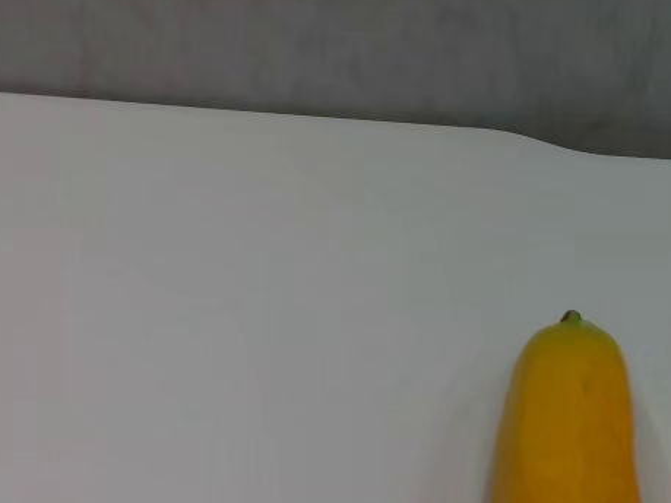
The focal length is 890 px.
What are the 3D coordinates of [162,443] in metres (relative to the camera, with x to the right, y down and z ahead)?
(-0.052, 0.059, 0.277)

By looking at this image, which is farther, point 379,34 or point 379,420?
point 379,34

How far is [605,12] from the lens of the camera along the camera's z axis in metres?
0.450

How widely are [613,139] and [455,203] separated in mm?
133

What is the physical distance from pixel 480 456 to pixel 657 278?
13.6cm

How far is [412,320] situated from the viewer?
0.335 meters

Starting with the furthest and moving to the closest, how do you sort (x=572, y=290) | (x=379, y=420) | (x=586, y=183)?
(x=586, y=183) → (x=572, y=290) → (x=379, y=420)

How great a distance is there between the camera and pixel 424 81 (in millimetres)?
476

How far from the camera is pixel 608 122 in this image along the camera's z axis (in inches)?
19.02

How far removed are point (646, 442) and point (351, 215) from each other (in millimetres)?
165

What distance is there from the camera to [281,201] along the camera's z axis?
0.406 meters

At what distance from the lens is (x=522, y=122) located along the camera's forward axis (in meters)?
0.486

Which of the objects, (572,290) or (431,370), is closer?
(431,370)

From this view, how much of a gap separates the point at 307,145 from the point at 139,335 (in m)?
0.166

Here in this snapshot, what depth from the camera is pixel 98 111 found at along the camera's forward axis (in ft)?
1.558

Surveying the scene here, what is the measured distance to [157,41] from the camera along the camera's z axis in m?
0.473

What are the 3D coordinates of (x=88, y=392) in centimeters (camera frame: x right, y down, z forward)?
(-8.0, 4.6, 29.6)

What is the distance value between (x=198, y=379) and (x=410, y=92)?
236mm

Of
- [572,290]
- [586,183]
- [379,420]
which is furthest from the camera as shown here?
[586,183]

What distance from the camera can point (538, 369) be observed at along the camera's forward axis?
0.276m

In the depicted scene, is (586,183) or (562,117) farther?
(562,117)

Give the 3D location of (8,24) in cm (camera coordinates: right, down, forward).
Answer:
(-17.0, -11.8, 47.3)

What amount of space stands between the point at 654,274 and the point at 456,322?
9.5 cm
